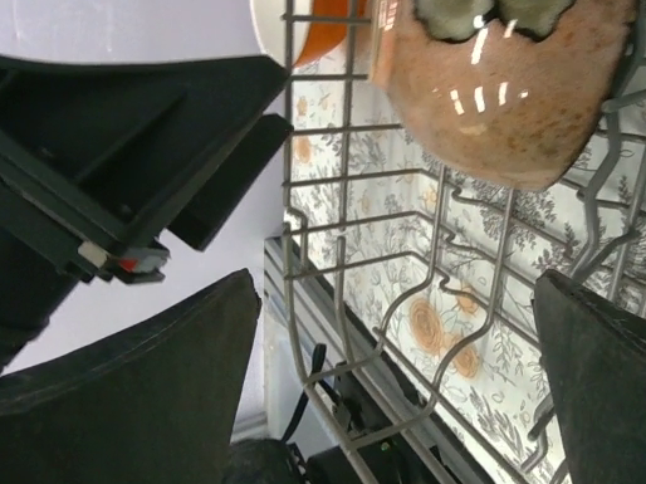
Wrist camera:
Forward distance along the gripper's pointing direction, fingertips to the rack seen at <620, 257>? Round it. 5 centimeters
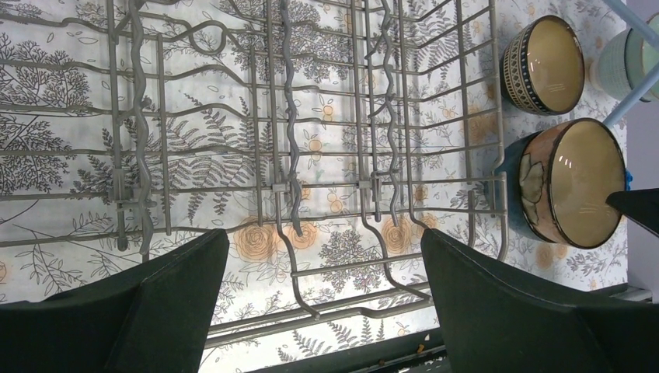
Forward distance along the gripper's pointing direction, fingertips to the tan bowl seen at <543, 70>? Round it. 30 centimeters
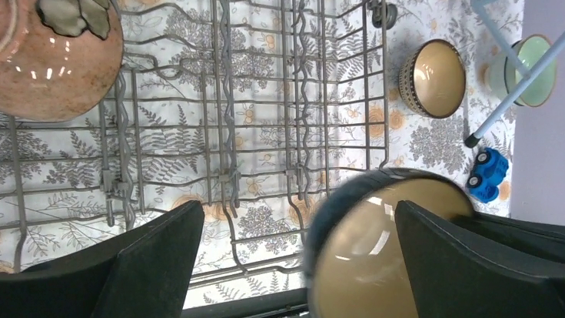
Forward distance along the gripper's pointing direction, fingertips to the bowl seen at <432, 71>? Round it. 35 centimeters
